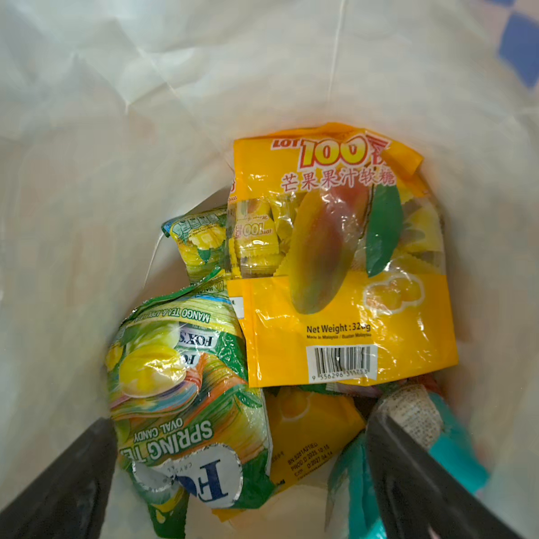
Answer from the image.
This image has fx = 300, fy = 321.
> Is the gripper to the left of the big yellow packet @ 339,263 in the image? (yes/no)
yes
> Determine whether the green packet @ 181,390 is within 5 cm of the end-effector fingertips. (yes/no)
no
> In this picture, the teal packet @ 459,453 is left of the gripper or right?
Right, no doubt.
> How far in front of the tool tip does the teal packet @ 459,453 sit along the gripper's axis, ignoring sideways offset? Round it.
Something like 0.03 m.
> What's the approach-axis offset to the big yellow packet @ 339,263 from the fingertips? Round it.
0.11 m from the fingertips.
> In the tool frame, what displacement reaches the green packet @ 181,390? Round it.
It's 0.04 m left, 0.08 m down and 0.09 m forward in the gripper's frame.
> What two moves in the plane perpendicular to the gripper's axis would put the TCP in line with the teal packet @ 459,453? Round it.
To center the teal packet @ 459,453 on the tool axis, the gripper moves 0.11 m right and 0.06 m down.
